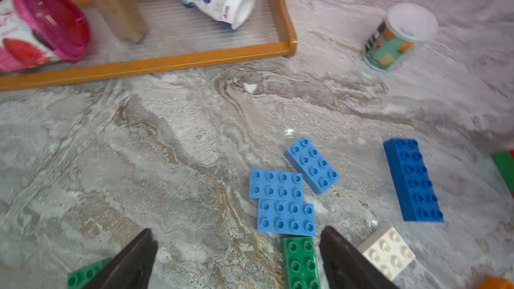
> After releasing the blue lego strip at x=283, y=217, which way in the camera image should the wrist move to get to the blue brick at x=417, y=199, left or right?
[1] right
[2] left
1
> In a mirror-image copy of the picture, is the blue brick at x=417, y=199 farther left than the blue lego strip?
[1] yes
[2] no
1
